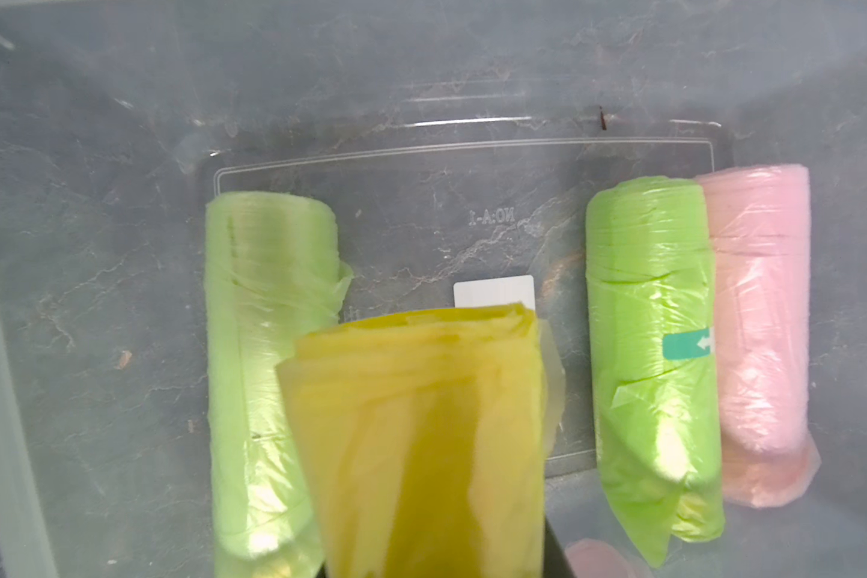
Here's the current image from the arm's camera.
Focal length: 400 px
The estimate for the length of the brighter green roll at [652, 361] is 154 mm.
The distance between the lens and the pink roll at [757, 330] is 175 mm.
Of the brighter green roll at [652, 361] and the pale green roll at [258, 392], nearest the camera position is the pale green roll.
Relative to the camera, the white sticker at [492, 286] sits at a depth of 199 mm.
